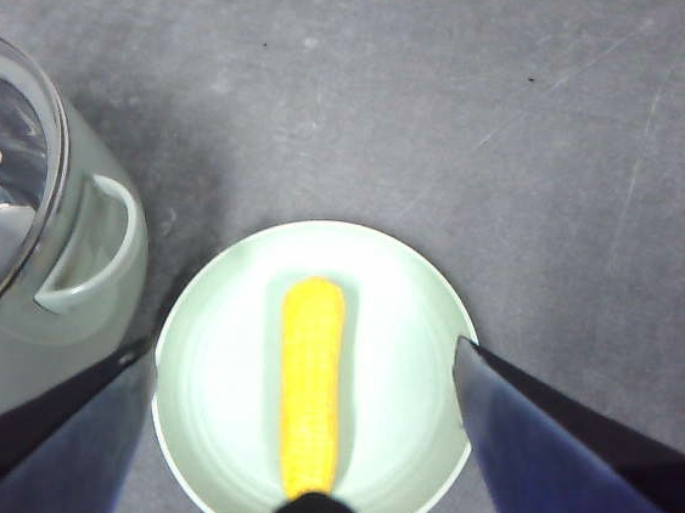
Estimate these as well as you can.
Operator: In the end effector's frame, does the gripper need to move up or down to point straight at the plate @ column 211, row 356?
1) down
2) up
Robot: 1
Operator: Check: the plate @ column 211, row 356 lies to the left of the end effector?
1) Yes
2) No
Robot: 1
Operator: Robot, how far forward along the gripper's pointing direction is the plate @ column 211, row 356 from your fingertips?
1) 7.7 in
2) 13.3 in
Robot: 1
